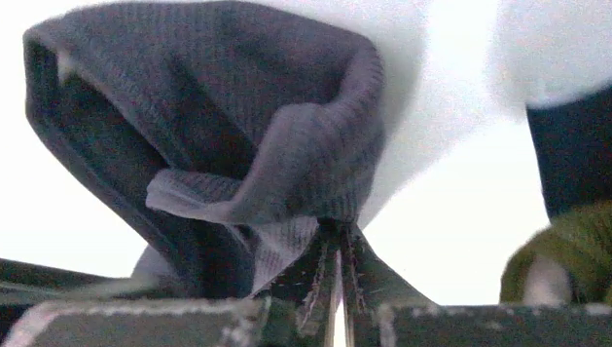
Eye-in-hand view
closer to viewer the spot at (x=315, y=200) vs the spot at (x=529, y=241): The spot at (x=529, y=241).
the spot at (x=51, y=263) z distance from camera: 327 millimeters.
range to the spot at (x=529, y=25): 80 millimeters.
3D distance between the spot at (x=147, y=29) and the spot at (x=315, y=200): 62 millimeters.
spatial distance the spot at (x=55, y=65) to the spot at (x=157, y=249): 61 millimeters.
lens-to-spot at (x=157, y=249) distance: 140 millimeters.
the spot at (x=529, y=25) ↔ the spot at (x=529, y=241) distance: 45 millimeters.
